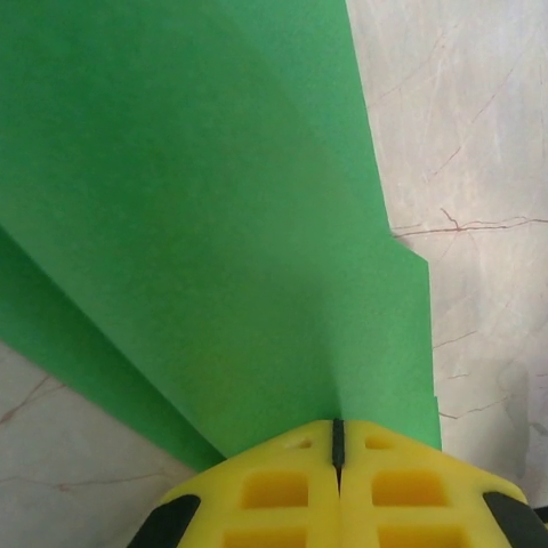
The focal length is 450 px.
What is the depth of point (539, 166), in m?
0.114
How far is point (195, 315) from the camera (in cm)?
7.2
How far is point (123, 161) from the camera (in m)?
0.061
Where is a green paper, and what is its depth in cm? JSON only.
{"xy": [175, 183], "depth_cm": 6.5}
